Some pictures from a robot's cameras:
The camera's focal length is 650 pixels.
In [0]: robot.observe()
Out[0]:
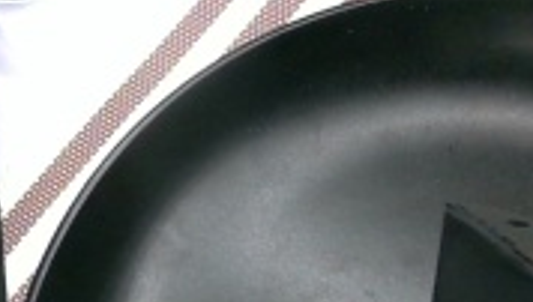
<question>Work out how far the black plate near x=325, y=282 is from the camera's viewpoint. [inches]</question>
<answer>6.6 inches</answer>
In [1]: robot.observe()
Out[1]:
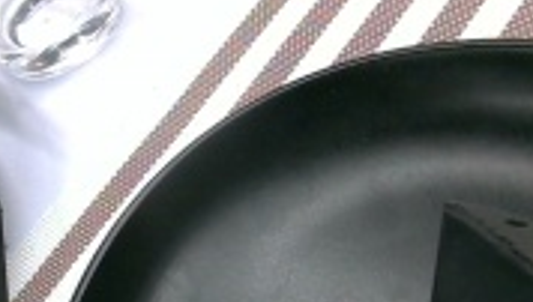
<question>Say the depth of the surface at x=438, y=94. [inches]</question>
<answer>8.0 inches</answer>
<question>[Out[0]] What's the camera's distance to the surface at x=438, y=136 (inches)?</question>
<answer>7.2 inches</answer>
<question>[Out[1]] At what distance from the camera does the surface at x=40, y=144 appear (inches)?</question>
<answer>10.1 inches</answer>
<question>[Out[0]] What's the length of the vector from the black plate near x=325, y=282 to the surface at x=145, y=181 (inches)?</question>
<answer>2.1 inches</answer>
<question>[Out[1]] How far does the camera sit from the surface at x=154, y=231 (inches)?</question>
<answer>7.7 inches</answer>
